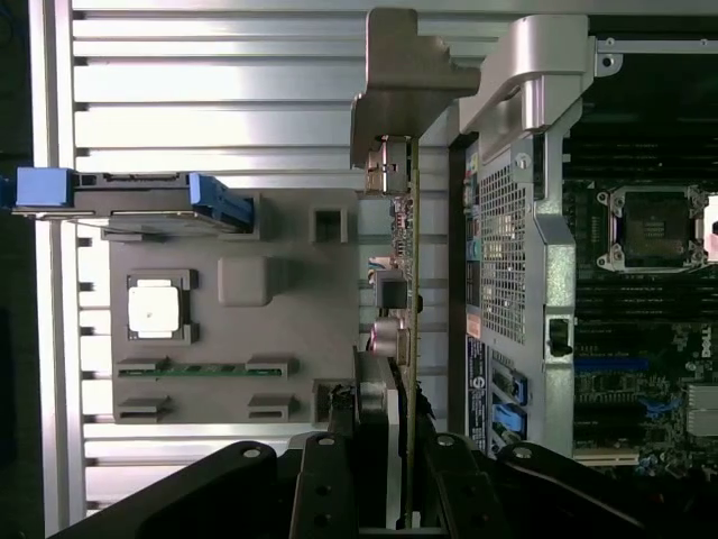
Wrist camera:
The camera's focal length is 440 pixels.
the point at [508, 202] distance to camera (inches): 11
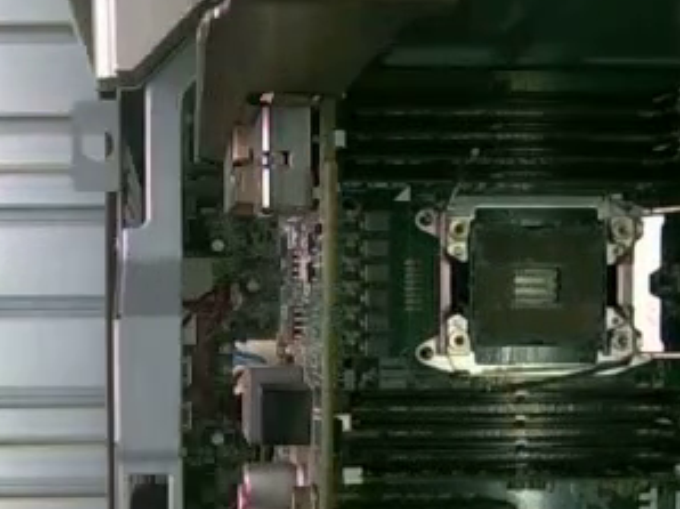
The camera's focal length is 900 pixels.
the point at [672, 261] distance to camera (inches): 16
